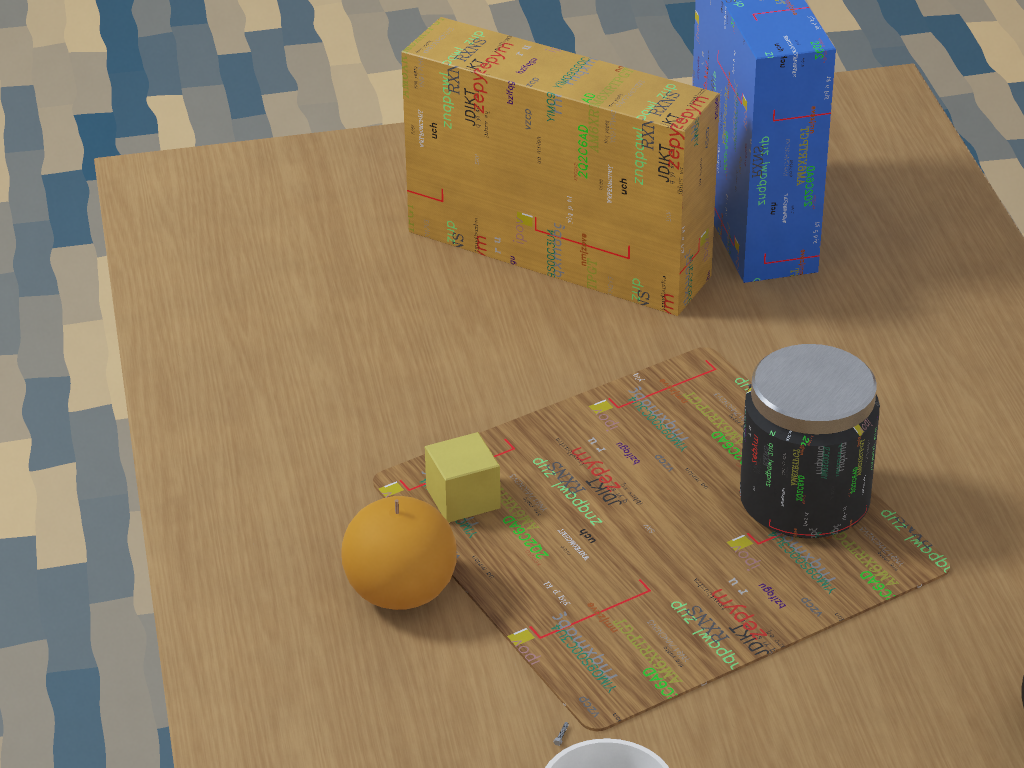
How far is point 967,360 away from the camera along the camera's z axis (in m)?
1.87

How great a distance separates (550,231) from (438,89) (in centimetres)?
13.7

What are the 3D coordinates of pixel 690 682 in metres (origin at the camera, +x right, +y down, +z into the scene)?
(0.113, 0.189, 1.611)

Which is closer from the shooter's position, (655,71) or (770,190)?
(770,190)

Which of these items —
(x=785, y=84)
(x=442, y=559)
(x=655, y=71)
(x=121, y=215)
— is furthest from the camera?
(x=655, y=71)

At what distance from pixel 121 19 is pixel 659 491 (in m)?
2.25

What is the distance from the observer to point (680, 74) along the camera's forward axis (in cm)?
367.2

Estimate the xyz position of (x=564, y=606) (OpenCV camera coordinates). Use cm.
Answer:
(3.4, 14.6, 166.7)

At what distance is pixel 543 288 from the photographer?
1.95m

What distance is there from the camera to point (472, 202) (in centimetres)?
195.8

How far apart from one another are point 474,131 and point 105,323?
1389 mm

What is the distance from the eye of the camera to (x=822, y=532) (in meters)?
1.71

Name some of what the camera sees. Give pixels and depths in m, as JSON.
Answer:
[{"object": "cube", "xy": [462, 477], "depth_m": 1.712}]

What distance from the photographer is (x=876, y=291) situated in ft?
6.37

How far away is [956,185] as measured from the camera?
205.5cm

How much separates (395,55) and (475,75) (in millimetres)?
1859

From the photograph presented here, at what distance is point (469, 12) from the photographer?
150.30 inches

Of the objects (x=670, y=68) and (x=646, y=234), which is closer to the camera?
(x=646, y=234)
